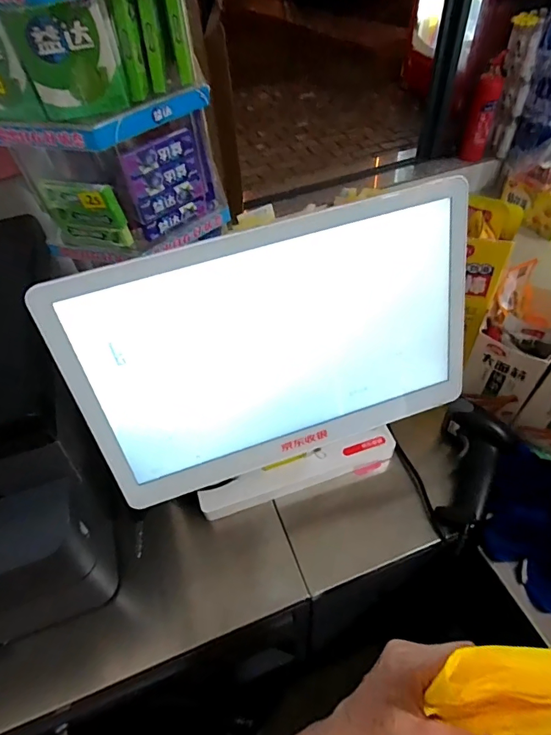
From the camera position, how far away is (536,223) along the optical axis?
7.146ft

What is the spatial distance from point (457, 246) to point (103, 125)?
31.9cm

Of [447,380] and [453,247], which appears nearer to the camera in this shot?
[453,247]

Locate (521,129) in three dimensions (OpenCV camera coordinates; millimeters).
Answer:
(1225, -1190, 2186)

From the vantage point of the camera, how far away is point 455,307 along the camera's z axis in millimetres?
433

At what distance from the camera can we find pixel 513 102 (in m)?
2.149

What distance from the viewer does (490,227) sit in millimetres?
563

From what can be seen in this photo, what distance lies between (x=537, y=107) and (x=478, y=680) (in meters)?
2.593

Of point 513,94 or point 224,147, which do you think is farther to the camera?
point 513,94

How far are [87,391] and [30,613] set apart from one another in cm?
24.0

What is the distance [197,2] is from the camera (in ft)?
5.140

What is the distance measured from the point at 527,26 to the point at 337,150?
3.191 ft

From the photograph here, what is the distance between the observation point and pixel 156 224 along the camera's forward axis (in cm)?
43.5

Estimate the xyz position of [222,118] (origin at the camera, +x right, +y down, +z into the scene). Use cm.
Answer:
(-20.3, -96.1, 169.2)

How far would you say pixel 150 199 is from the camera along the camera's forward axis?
416mm

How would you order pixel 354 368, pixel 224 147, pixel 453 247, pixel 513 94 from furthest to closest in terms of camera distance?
pixel 513 94
pixel 224 147
pixel 354 368
pixel 453 247

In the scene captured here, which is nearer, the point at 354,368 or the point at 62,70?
the point at 62,70

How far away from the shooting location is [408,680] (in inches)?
10.50

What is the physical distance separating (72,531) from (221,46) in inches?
67.53

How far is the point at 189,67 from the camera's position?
0.372 m

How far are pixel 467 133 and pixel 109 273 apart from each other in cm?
246.3

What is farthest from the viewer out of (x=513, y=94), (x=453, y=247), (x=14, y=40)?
(x=513, y=94)

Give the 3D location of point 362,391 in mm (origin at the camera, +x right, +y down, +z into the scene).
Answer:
(89, 25, 448)
